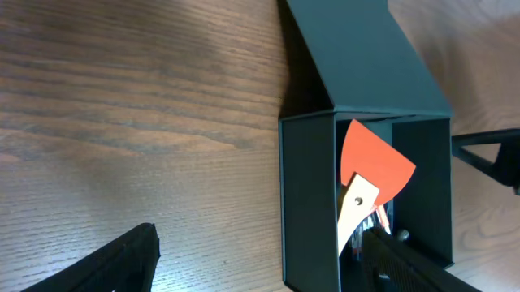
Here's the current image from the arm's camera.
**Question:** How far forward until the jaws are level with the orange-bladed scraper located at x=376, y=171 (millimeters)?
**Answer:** 182 millimeters

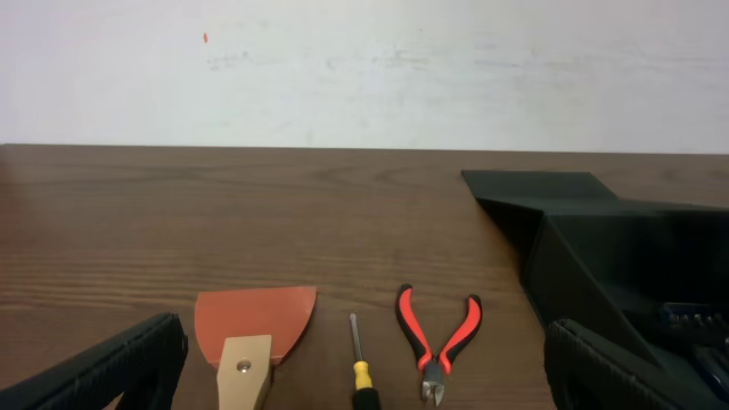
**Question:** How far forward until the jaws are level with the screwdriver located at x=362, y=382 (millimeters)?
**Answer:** 103 millimeters

